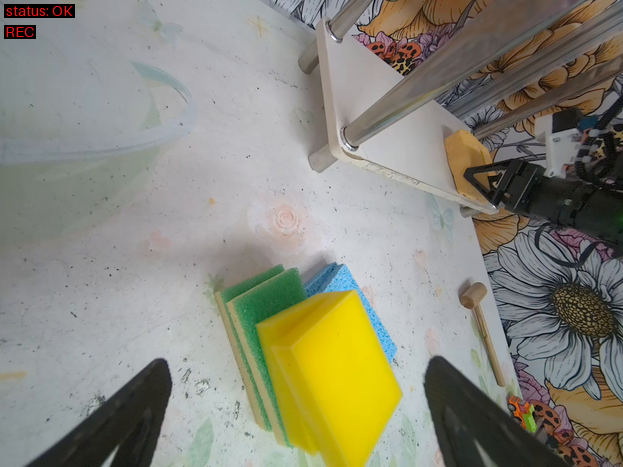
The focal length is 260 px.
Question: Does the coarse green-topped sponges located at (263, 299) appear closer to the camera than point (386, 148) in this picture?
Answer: yes

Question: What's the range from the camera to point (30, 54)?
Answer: roughly 19.0 cm

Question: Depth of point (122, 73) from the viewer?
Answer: roughly 23.0 cm

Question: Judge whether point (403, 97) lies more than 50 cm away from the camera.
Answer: no

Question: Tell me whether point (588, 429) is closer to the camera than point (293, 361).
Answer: no

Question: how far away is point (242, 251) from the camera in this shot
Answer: roughly 26.3 cm

